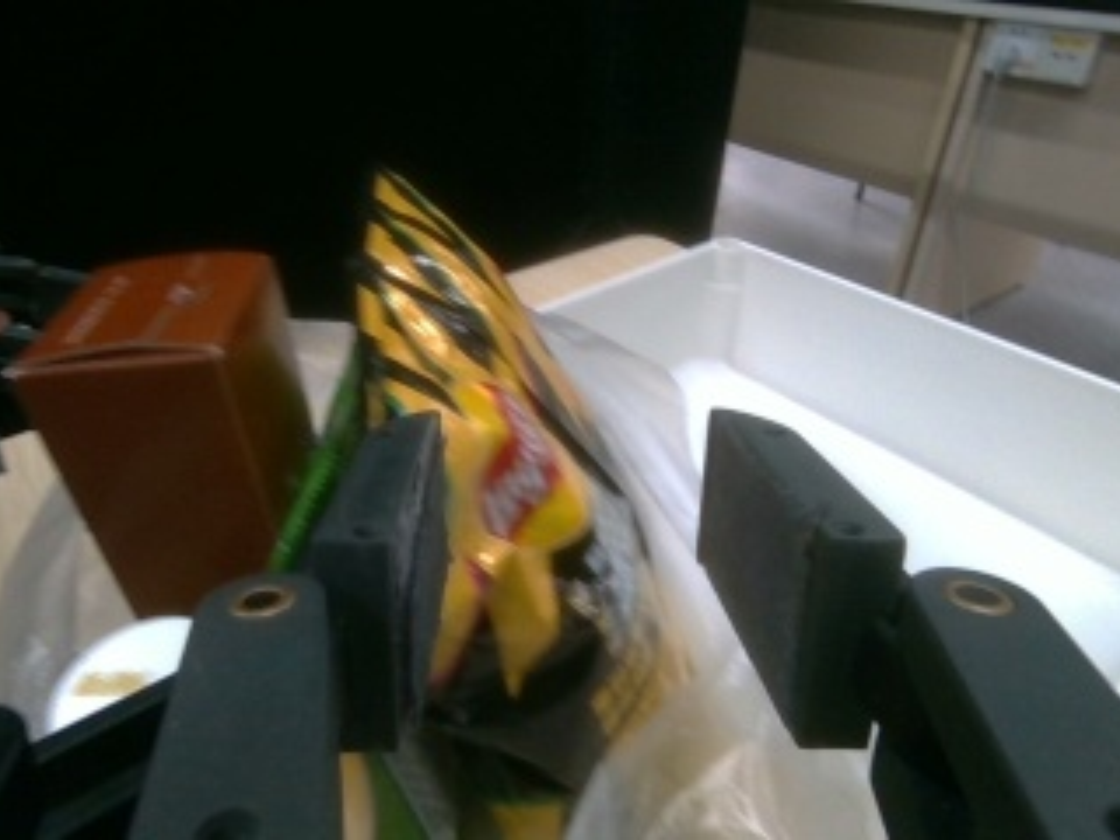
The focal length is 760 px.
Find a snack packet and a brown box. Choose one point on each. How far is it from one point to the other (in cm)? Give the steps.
Snack packet: pixel (554, 666), depth ≈ 16.6 cm
Brown box: pixel (155, 376), depth ≈ 17.1 cm
Gap across the image ≈ 11.0 cm
Depth gap = 17.1 - 16.6 = 0.5 cm
Distance = √(gap across the image² + depth gap²) = √(11.0² + 0.5²) = 11.0 cm
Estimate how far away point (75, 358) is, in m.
0.17
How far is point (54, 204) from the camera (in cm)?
108.8
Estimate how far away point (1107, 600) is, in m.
0.34
